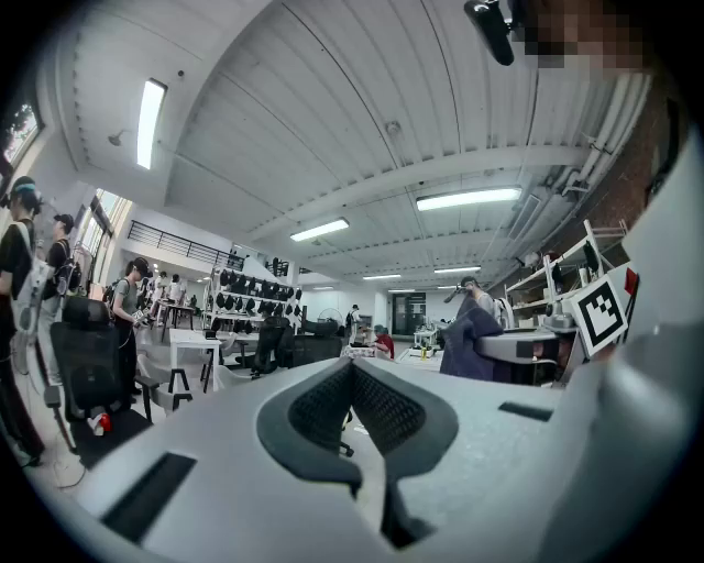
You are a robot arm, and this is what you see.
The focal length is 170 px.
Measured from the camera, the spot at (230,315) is two hundred sixty centimetres away.
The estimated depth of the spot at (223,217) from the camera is two hundred seventy-two centimetres.
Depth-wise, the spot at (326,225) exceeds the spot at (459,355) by two hundred twenty-five centimetres.
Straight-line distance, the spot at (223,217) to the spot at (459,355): three hundred ninety centimetres.
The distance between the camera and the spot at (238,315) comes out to two hundred seventy-five centimetres.
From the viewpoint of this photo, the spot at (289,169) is one hundred seventy-seven centimetres away.
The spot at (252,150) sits one hundred forty-three centimetres from the camera.
